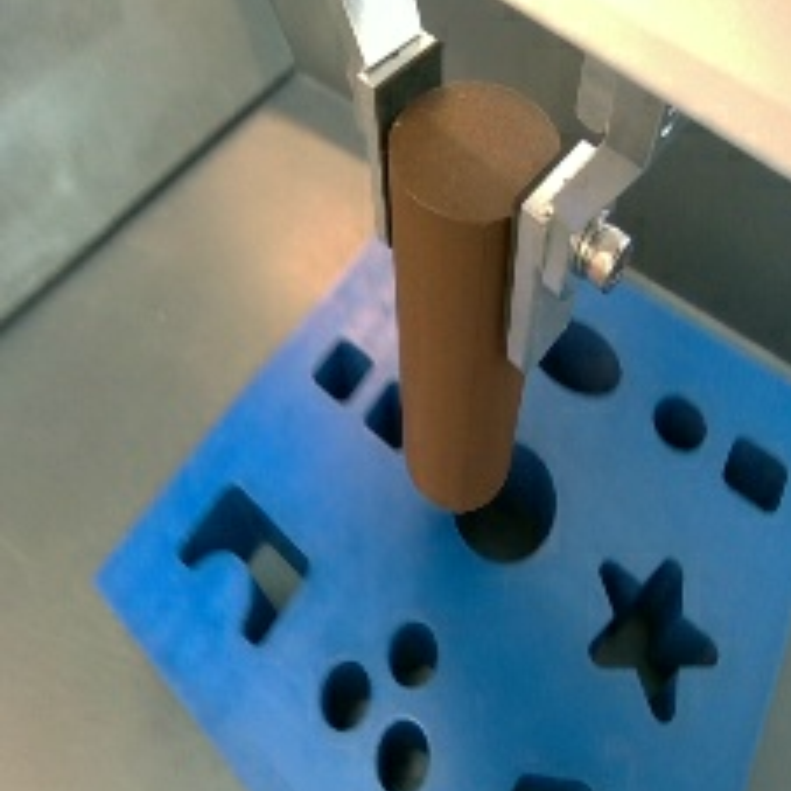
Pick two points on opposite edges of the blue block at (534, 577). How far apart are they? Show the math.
Actual size ~ 24.5 cm
Edges: (177, 479), (781, 645)
Apparent size = sqrt((781 - 177)**2 + (645 - 479)**2) = 626 px
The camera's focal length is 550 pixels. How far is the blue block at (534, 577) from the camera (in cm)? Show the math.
Distance = focal length * actual size / apparent size = 550 * 24.5 / 626 = 21.5 cm
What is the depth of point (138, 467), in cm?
30.0
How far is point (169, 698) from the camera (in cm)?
24.7
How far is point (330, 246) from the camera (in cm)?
36.9
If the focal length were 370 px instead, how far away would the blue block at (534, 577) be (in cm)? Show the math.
Distance = focal length * actual size / apparent size = 370 * 24.5 / 626 = 14.5 cm
